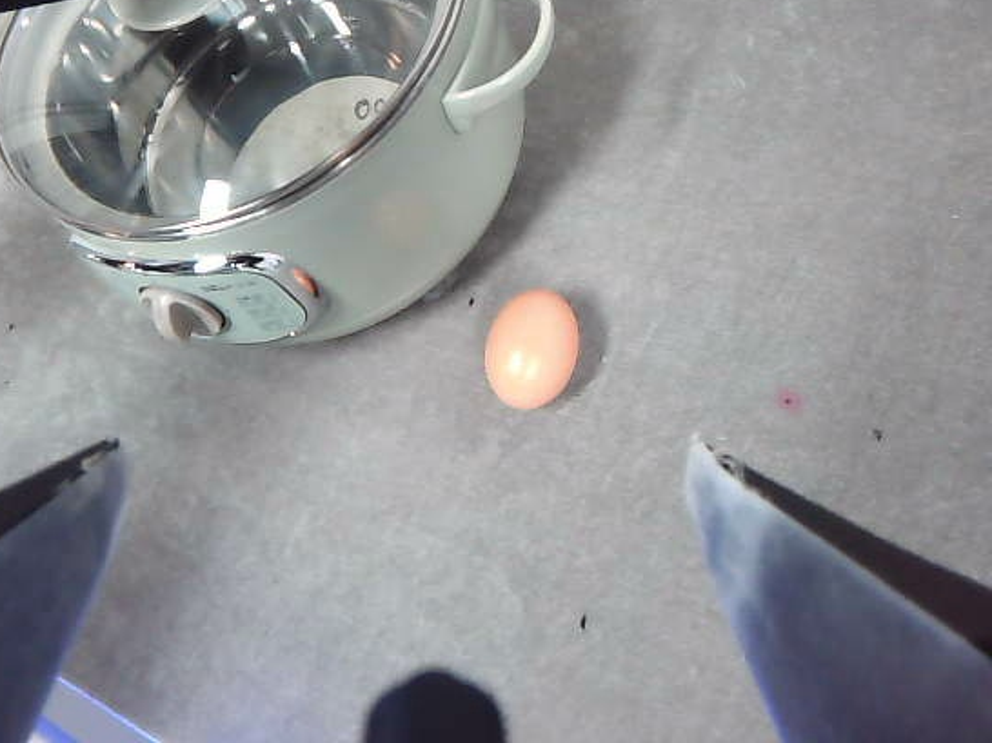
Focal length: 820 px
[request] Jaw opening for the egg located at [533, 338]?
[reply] 42 millimeters
